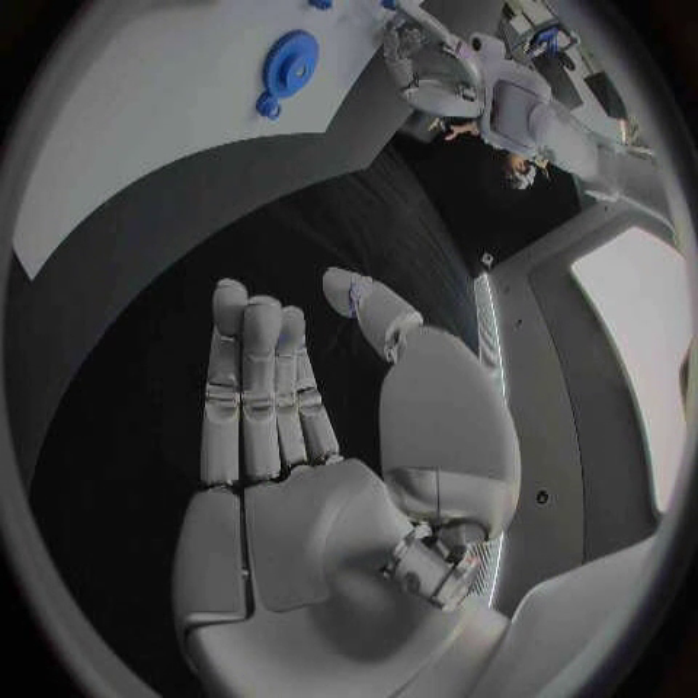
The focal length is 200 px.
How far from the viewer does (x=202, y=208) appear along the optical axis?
0.191 meters

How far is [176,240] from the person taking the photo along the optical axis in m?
0.185

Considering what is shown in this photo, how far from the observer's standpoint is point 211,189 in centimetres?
18.1

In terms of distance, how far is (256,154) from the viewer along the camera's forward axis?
0.658ft

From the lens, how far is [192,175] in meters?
0.140

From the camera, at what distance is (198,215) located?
7.63 inches
